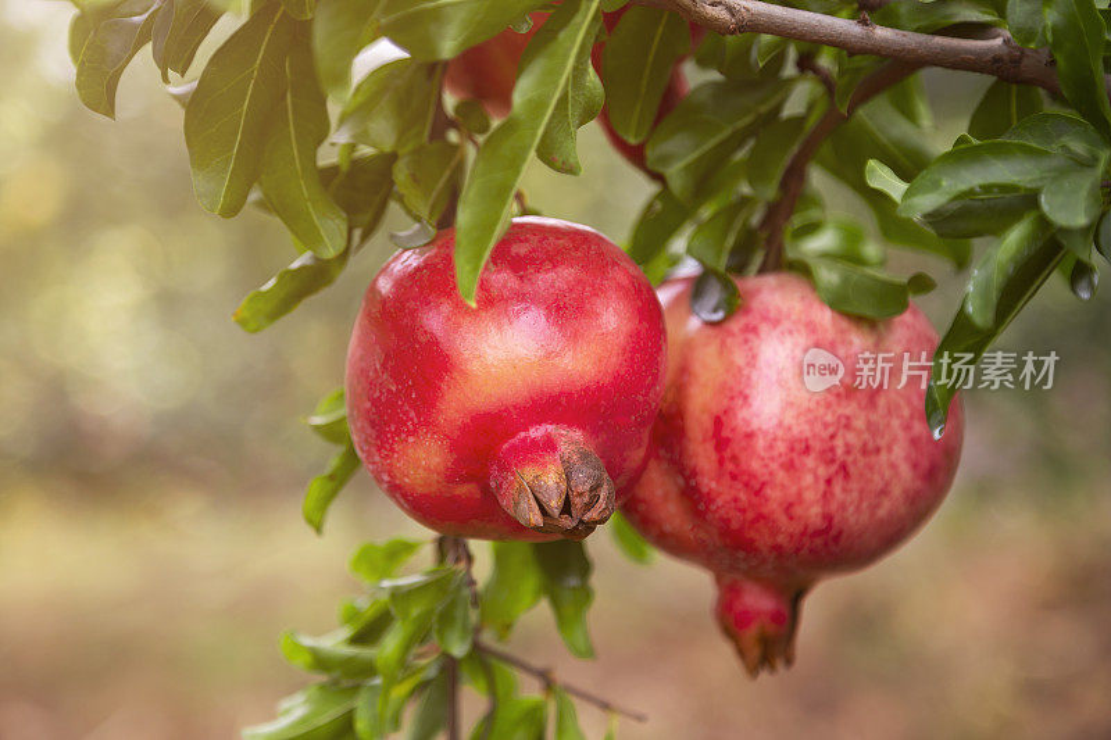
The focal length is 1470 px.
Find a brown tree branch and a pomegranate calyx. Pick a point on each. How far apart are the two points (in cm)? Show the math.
Brown tree branch: at (807, 156), depth ~ 42.1 cm
Pomegranate calyx: at (553, 483), depth ~ 32.3 cm
Offset in the image plane ~ 11.3 cm
Depth offset = 42.1 - 32.3 = 9.8 cm
Straight-line distance = sqrt(offset in the image plane**2 + depth offset**2) = sqrt(11.3**2 + 9.8**2) = 15.0 cm
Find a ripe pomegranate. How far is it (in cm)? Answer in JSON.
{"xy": [785, 454], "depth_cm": 38.2}
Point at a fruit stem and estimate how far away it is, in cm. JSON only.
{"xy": [554, 682], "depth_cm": 46.4}
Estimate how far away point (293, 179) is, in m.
0.357
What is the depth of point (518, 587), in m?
0.457
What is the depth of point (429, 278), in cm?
34.2
